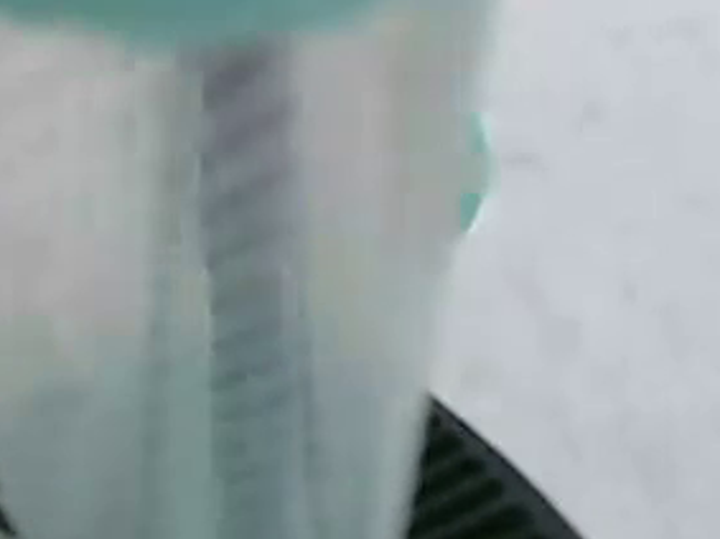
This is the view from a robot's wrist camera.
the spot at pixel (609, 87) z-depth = 334 millimeters
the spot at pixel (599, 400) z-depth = 272 millimeters
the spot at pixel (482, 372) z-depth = 273 millimeters
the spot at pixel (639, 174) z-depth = 315 millimeters
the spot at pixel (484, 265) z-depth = 291 millimeters
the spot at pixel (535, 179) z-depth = 310 millimeters
